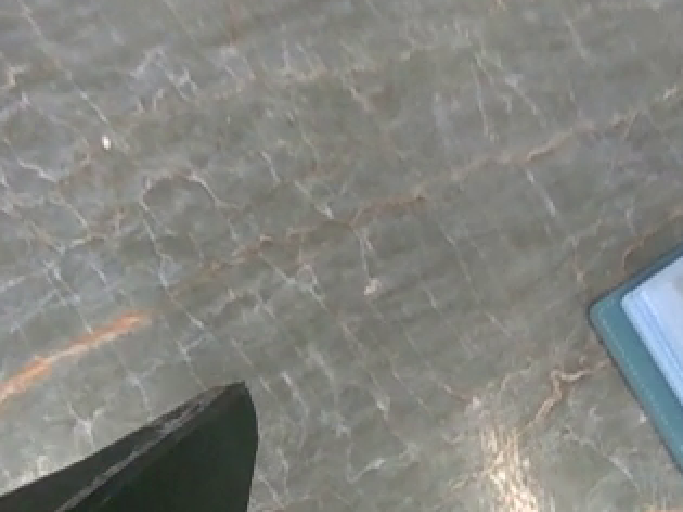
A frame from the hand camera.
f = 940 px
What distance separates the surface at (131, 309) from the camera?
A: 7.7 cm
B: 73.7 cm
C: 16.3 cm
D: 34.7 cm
D
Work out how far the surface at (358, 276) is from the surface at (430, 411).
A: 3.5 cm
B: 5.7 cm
B
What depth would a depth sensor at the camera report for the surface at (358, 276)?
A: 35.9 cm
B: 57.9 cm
A
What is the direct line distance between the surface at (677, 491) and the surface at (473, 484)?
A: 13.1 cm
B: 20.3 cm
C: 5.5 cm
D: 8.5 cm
D
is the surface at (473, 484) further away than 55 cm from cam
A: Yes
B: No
B
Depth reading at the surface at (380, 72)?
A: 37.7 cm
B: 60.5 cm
A
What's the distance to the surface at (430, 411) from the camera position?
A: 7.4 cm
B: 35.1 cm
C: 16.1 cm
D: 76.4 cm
B
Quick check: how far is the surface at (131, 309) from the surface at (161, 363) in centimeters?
2.2 cm
